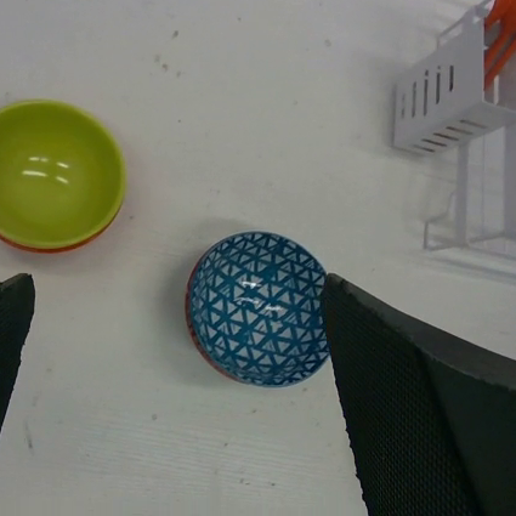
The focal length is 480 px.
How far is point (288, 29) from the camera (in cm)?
48.7
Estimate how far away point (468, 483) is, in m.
0.066
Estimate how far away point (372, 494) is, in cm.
10.4
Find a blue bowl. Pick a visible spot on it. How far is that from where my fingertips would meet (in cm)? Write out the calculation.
Where the fingertips would meet: pixel (172, 306), depth ~ 14.8 cm
Blue bowl: pixel (260, 307), depth ~ 40.1 cm
Forward = object depth - fingertip depth = 40.1 - 14.8 = 25.3 cm
Right of the fingertips ~ 6.1 cm
Down from the fingertips ~ 4.2 cm
Total distance = sqrt(forward**2 + right**2 + down**2) = sqrt(25.3**2 + 6.1**2 + 4.2**2) = 26.4 cm
